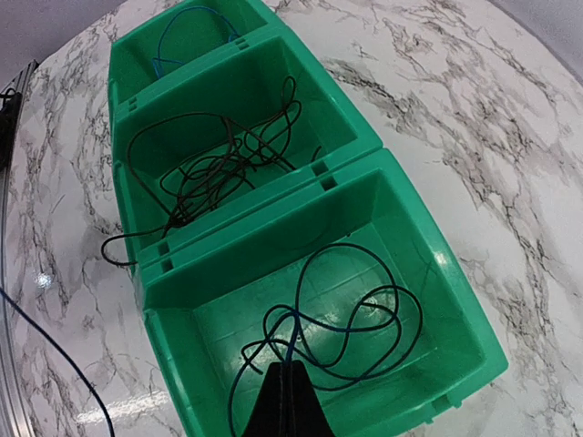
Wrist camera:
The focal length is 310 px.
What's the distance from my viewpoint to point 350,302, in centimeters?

19.8 cm

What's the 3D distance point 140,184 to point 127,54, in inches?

5.7 in

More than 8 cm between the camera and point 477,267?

Yes

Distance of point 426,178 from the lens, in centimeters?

21.8 cm

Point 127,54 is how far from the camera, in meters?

0.259 m

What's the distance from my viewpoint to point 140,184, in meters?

0.233 m

